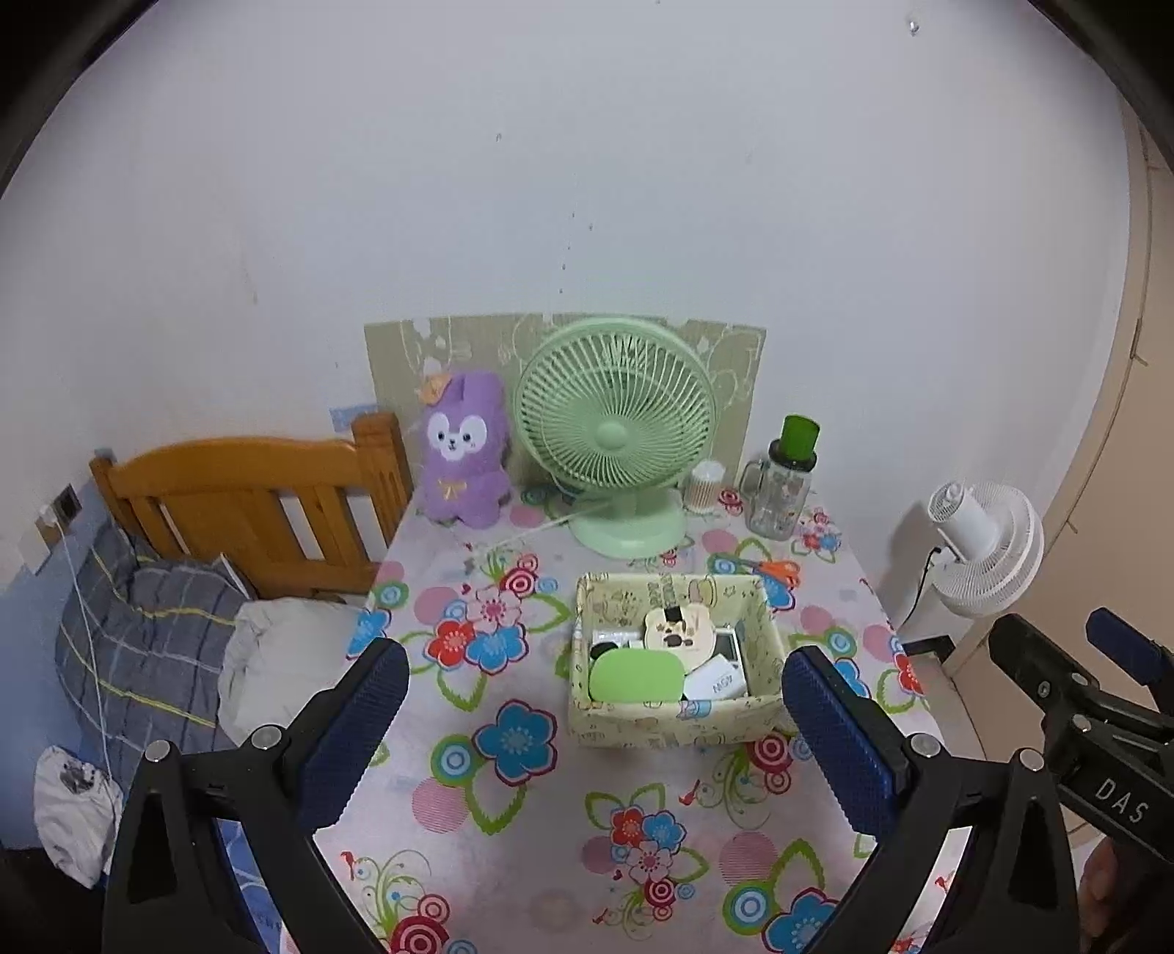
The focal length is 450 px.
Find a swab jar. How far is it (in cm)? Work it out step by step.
Position in the image: (704, 486)
Edges: (697, 514), (708, 459)
Apparent size = √((708 − 697)² + (514 − 459)²) = 56 px
Physical size ≈ 8.8 cm
Depth = focal length × physical size / apparent size = 450 × 8.8 / 56 = 70.7 cm
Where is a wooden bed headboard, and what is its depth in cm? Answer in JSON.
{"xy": [249, 492], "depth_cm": 68.3}
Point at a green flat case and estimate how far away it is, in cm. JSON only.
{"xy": [634, 674], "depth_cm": 41.9}
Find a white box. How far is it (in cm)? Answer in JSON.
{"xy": [715, 682], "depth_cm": 39.9}
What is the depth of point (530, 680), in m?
0.461
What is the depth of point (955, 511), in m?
0.620
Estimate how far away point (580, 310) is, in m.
0.575
